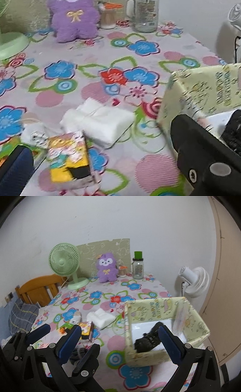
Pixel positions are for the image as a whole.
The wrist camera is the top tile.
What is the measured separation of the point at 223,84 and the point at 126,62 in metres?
0.24

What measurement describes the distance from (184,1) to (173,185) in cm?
70.7

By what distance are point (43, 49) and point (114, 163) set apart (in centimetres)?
40.0

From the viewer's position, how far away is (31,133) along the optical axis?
10.24 inches

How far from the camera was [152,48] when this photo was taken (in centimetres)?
53.5

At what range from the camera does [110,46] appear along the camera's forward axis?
54.9 cm

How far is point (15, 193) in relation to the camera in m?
0.09

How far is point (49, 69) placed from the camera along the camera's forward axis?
1.503 ft

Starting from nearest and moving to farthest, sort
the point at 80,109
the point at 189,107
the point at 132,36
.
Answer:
the point at 189,107
the point at 80,109
the point at 132,36

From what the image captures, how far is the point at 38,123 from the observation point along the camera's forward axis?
0.978 feet

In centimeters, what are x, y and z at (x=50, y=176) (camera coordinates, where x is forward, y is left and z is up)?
(25.5, 8.9, -10.1)

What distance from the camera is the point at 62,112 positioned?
13.68 inches

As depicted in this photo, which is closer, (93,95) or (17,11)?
(93,95)

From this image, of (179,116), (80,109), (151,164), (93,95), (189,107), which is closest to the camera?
(179,116)

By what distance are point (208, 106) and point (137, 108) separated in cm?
11.8

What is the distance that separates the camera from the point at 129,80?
42.2cm

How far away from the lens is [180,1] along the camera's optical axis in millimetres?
732

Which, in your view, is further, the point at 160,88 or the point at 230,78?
the point at 160,88

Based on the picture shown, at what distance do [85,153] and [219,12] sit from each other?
0.83m

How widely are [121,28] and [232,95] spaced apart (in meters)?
0.45

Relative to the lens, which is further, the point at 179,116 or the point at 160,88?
the point at 160,88

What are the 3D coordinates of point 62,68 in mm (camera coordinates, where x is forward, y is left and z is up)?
(460, 126, 64)

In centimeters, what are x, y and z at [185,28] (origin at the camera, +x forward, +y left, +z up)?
(80.9, -26.3, 27.7)
